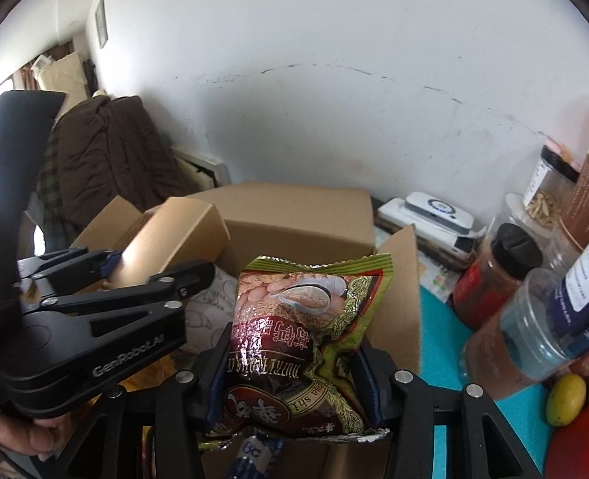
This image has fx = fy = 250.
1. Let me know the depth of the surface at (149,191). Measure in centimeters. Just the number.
61.1
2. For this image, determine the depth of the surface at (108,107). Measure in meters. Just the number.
0.474
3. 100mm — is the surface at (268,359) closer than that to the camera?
yes
